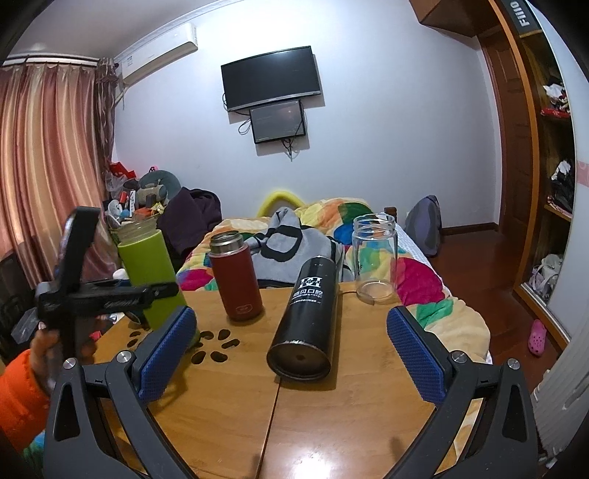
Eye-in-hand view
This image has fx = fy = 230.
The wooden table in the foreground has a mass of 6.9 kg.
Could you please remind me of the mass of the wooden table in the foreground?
6.9 kg
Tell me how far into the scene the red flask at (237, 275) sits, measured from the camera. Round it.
Approximately 31 centimetres
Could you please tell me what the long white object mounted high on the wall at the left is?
It is an air conditioner.
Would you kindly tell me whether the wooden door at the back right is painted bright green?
No, the door is brown.
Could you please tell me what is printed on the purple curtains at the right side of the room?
The curtains are pinkish-beige and on the left.
